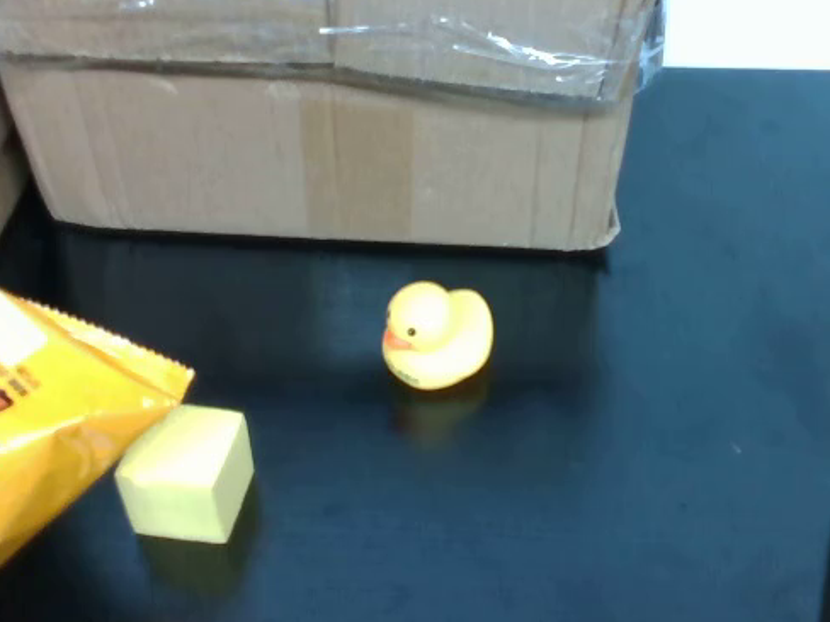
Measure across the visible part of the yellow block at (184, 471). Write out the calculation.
Real size ≈ 4.8 cm
Endpoints: (177, 537), (192, 407)
Size in pixels = √((192 − 177)² + (537 − 407)²) = 131 px
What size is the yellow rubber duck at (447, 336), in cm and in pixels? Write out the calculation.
Real size ≈ 4.8 cm
Endpoints: (385, 336), (492, 336)
Size in pixels = 492 − 385 = 107 px
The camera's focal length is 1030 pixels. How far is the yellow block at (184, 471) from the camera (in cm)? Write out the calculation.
Distance = focal length × real size / size in pixels = 1030 × 4.8 / 131 = 37.7 cm
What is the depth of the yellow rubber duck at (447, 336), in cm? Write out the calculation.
Distance = focal length × real size / size in pixels = 1030 × 4.8 / 107 = 46.2 cm
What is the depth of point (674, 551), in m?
0.392
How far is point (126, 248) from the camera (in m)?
0.505
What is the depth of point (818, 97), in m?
0.644
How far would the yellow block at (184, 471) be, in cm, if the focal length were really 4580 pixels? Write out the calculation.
Distance = focal length × real size / size in pixels = 4580 × 4.8 / 131 = 167.8 cm
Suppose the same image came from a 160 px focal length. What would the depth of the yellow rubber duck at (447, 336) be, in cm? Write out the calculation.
Distance = focal length × real size / size in pixels = 160 × 4.8 / 107 = 7.2 cm
